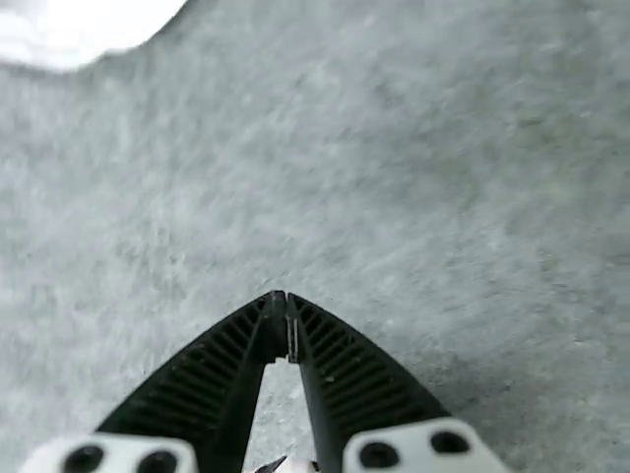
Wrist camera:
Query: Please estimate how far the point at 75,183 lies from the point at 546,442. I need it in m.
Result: ~0.241 m
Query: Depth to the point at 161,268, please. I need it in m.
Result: ~0.192 m
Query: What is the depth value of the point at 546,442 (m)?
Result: ~0.212 m
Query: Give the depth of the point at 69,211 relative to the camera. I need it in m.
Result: ~0.186 m
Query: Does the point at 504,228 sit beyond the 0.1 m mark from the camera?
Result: yes
